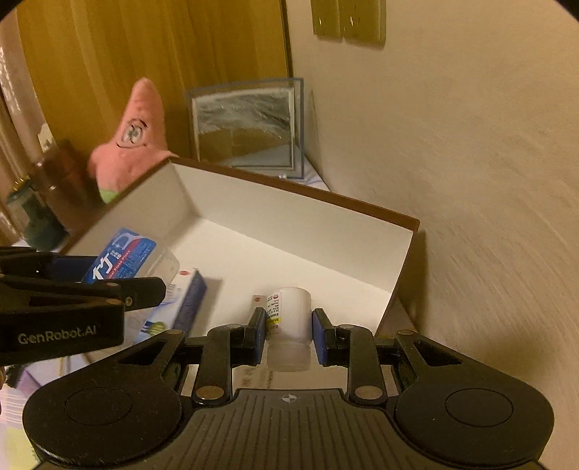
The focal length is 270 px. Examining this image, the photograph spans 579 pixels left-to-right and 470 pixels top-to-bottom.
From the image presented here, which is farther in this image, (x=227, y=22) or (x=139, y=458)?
(x=227, y=22)

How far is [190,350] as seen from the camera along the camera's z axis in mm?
82

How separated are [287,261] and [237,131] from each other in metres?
0.25

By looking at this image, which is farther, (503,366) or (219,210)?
(219,210)

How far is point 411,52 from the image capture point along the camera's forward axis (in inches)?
5.98

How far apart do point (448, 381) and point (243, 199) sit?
0.30 m

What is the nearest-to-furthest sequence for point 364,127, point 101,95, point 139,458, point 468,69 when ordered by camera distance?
point 139,458 < point 468,69 < point 364,127 < point 101,95

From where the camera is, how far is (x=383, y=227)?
23.2 centimetres

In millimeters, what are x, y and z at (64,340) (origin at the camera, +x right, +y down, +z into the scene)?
(-78, 31, 67)

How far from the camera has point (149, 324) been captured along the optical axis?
0.26 m

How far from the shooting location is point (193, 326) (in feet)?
0.97

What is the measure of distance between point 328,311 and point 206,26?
19.35 inches

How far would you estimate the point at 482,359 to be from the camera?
16.6 cm

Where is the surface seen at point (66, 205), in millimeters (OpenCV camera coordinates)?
(-419, -87, 379)

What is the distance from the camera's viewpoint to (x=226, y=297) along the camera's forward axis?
0.32m

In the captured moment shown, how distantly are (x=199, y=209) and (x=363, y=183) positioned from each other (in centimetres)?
25.1

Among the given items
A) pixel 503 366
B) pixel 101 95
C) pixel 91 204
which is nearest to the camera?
pixel 503 366

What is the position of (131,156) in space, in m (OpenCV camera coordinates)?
(-0.251, -0.152, 0.364)

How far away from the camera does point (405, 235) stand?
22.1 cm

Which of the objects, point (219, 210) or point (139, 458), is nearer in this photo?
point (139, 458)

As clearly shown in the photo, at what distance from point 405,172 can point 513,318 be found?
0.16 meters

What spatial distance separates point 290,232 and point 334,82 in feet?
0.69

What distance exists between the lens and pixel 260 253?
14.17 inches
